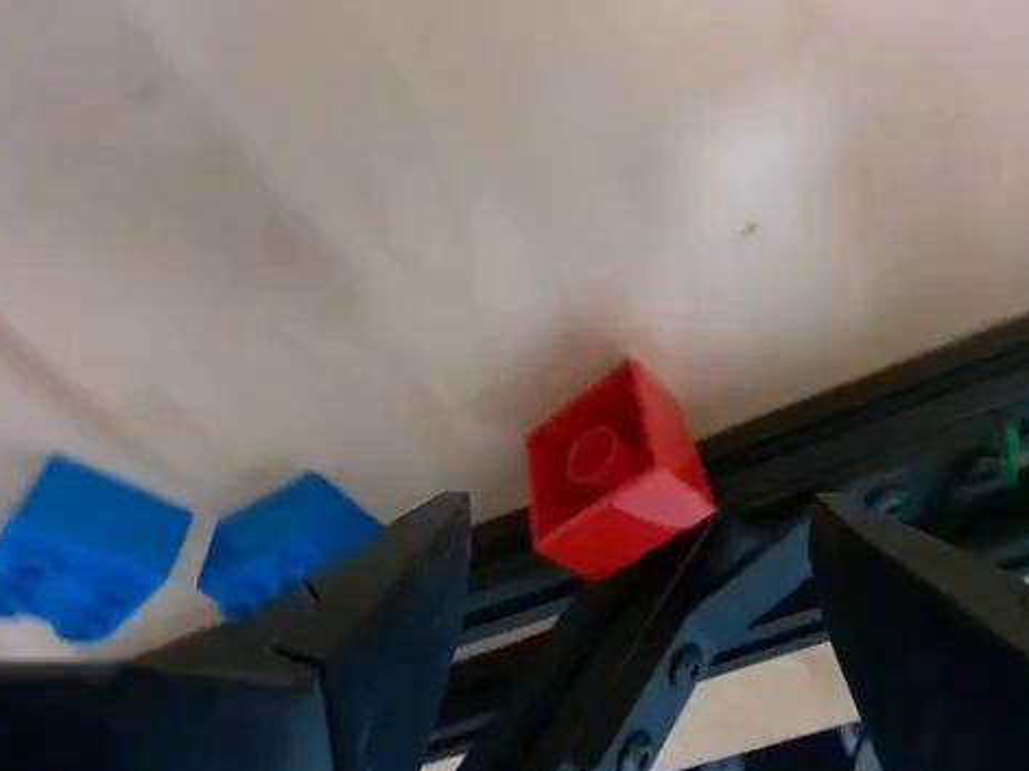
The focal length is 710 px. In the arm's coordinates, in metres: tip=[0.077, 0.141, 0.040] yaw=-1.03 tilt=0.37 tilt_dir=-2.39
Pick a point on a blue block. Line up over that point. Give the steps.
Blue block: pixel (73, 568)
Going straight down, the gripper lands at: (608, 337)
Error right in the picture ≈ -0.111 m
Error up in the picture ≈ -0.036 m
Picture right, in the arm's axes = (cos(yaw), sin(yaw)) = (cos(-1.03), sin(-1.03)) = (0.515, -0.857)
Picture up, in the arm's axes = (-sin(yaw), cos(yaw)) = (0.857, 0.515)
Move = error right × picture right + error up × picture up = -0.111 × (0.515, -0.857) + (-0.036) × (0.857, 0.515) = (-0.088, 0.077) m
Target = tip + move = (0.077, 0.141) + (-0.088, 0.077) = (-0.011, 0.218) m
Distance to move = √((-0.088)² + 0.077²) = 0.117 m
Lined up before moving (within 0.02 m)? 0.117 ≥ 0.02, so no
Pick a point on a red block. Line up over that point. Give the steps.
Red block: pixel (621, 488)
Going straight down, the gripper lands at: (608, 337)
Error right in the picture ≈ -0.001 m
Error up in the picture ≈ -0.013 m
Picture right, in the arm's axes = (cos(yaw), sin(yaw)) = (cos(-1.03), sin(-1.03)) = (0.515, -0.857)
Picture up, in the arm's axes = (-sin(yaw), cos(yaw)) = (0.857, 0.515)
Move = error right × picture right + error up × picture up = -0.001 × (0.515, -0.857) + (-0.013) × (0.857, 0.515) = (-0.012, -0.006) m
Target = tip + move = (0.077, 0.141) + (-0.012, -0.006) = (0.065, 0.135) m
Distance to move = √((-0.012)² + (-0.006)²) = 0.013 m
Lined up before moving (within 0.02 m)? 0.013 < 0.02, so yes
